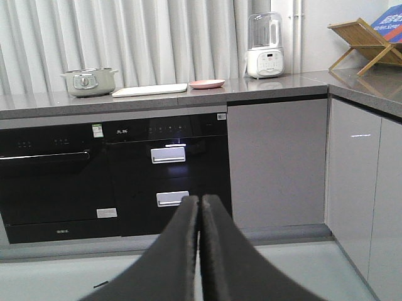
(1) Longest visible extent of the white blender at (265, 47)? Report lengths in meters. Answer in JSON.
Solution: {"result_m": 0.37}
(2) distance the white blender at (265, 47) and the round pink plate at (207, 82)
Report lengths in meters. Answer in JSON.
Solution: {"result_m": 0.43}
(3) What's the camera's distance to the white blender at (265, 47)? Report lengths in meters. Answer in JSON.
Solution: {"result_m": 1.80}
